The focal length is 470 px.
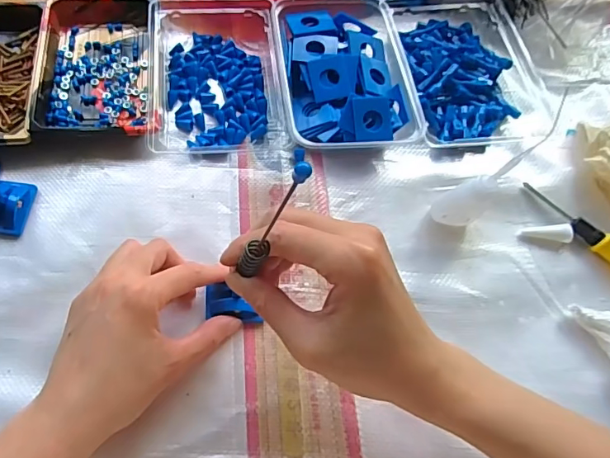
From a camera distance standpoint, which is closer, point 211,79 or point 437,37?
point 211,79

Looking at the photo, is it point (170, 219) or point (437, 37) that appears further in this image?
point (437, 37)

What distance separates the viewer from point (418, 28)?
484mm

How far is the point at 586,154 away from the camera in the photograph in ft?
1.46

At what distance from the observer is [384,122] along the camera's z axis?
407 mm

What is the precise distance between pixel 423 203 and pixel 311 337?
0.668ft

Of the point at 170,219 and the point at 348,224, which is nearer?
the point at 348,224

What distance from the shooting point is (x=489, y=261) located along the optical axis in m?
0.41

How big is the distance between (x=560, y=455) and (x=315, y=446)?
0.14m

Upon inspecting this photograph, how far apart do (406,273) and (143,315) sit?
0.683ft

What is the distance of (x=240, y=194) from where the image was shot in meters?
0.39

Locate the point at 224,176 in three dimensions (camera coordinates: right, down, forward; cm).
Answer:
(-7.0, -4.6, 39.4)

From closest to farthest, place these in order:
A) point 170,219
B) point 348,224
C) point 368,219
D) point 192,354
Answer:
point 348,224, point 192,354, point 170,219, point 368,219

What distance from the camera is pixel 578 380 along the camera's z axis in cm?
38.2

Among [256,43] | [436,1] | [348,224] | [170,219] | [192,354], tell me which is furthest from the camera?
[436,1]

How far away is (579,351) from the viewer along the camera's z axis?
1.285 ft

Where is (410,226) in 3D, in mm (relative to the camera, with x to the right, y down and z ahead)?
(82, -5, 409)

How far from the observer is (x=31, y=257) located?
1.107ft

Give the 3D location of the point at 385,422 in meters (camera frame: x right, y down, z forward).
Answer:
(0.049, 0.126, 0.345)

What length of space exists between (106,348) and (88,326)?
2.2 cm

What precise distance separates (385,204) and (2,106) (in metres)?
0.34

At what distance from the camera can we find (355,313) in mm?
247

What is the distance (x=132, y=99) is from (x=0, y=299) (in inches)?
7.88
